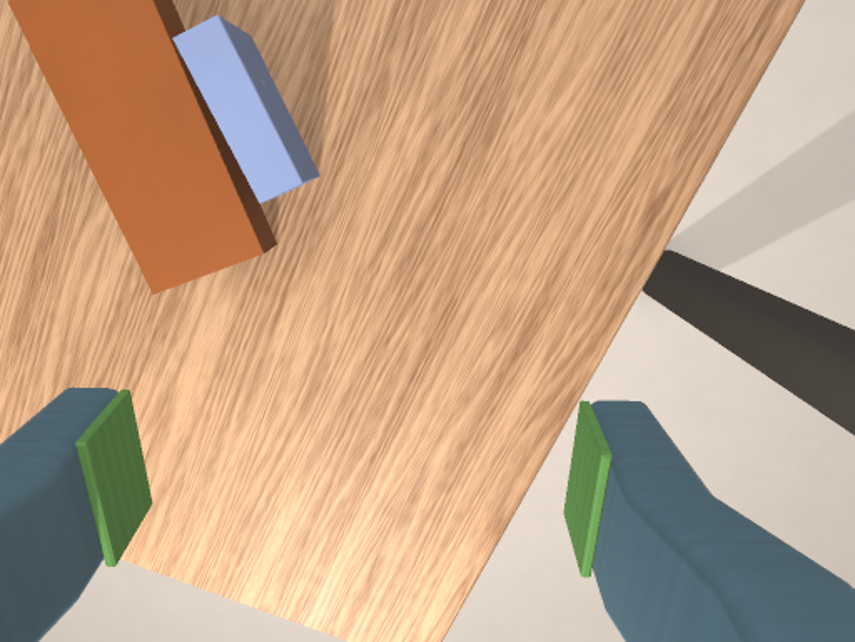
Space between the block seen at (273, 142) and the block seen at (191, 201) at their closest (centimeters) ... 0.7
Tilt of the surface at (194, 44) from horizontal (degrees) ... 0
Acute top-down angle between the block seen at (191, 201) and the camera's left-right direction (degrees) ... 70
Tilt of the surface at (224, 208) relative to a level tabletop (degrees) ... 0
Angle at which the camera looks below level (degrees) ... 74
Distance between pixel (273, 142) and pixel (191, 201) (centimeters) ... 5.6
